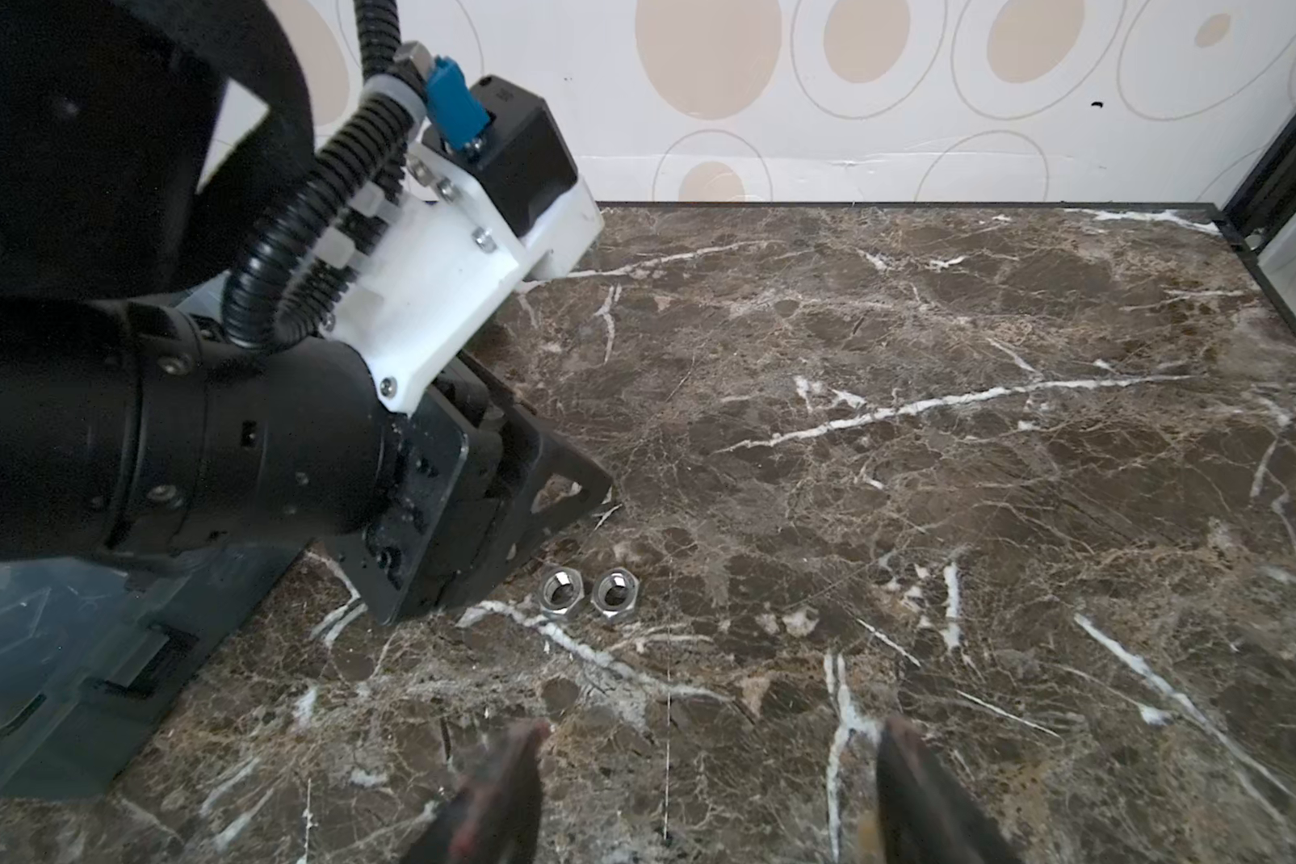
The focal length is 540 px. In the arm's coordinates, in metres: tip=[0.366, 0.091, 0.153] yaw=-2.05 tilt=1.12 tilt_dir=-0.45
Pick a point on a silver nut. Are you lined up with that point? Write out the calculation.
Silver nut: at (559, 591)
Spot straight below the gripper: (728, 835)
Gap right in the picture ≈ -0.080 m
Gap up in the picture ≈ 0.091 m
Picture right, in the arm's axes = (cos(yaw), sin(yaw)) = (cos(-2.05), sin(-2.05)) = (-0.461, -0.887)
Picture up, in the arm's axes = (-sin(yaw), cos(yaw)) = (0.887, -0.461)
Move = gap right * picture right + gap up * picture up = -0.080 * (-0.461, -0.887) + 0.091 * (0.887, -0.461) = (0.118, 0.029) m
Goal = tip + move = (0.366, 0.091) + (0.118, 0.029) = (0.484, 0.120) m
Distance to move = sqrt(0.118^2 + 0.029^2) = 0.122 m
Lined up (within 0.02 m)? 0.122 >= 0.02, so no
